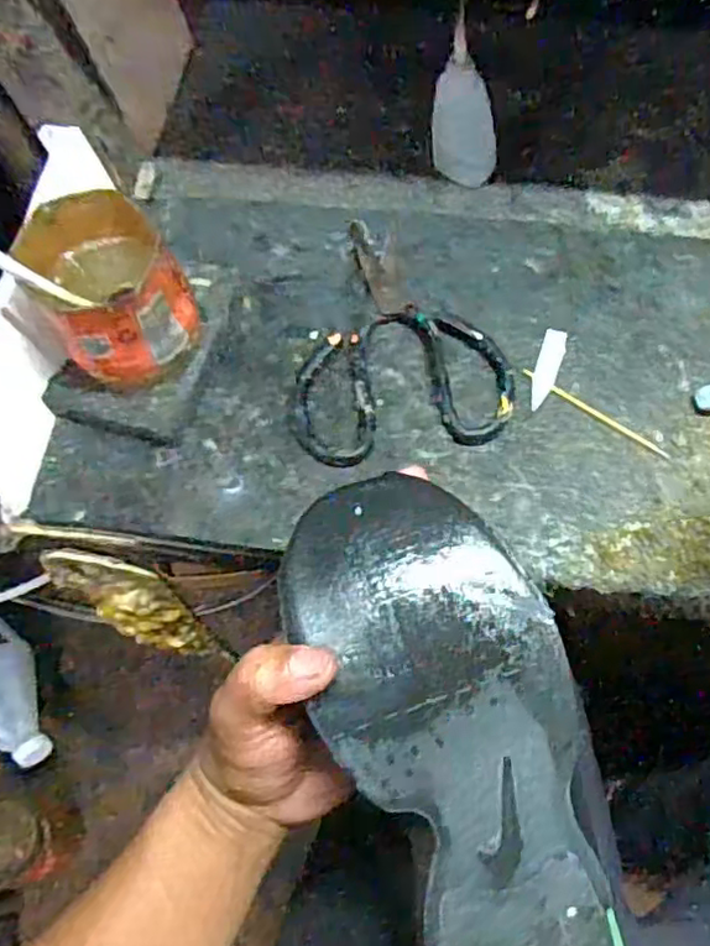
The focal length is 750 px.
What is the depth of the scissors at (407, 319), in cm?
46.6
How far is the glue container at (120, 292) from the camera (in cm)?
42.9
